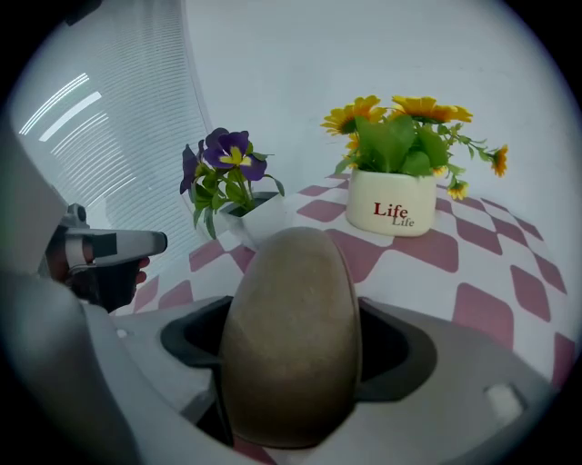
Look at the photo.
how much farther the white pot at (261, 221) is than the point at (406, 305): 0.07 m.
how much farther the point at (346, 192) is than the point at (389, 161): 0.18 m.
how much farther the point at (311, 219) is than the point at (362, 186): 0.08 m.
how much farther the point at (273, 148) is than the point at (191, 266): 0.45 m.
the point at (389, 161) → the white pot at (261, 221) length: 0.16 m.
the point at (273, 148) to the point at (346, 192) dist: 0.53 m.
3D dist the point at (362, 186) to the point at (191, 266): 0.28 m.
